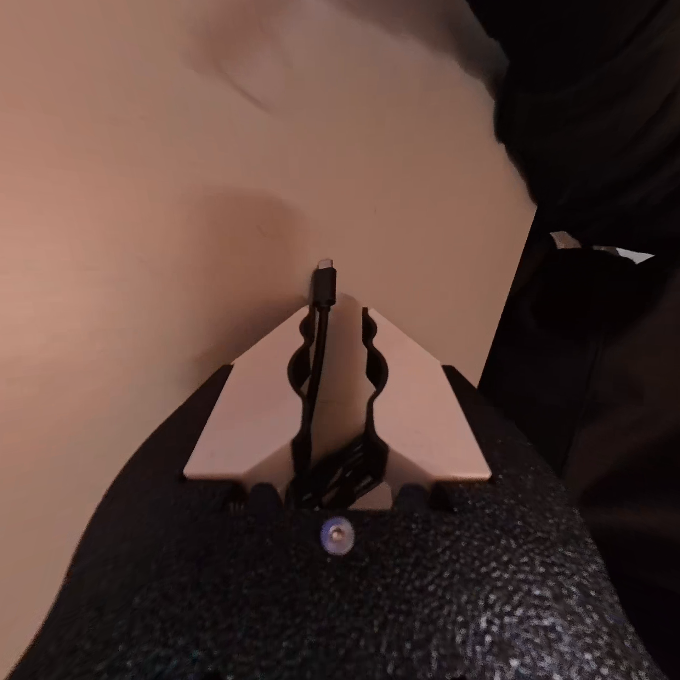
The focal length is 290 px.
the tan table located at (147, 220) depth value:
12 cm
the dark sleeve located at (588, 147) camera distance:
21 cm
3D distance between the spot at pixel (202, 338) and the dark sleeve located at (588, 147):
29 cm
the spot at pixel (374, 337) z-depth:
11 cm
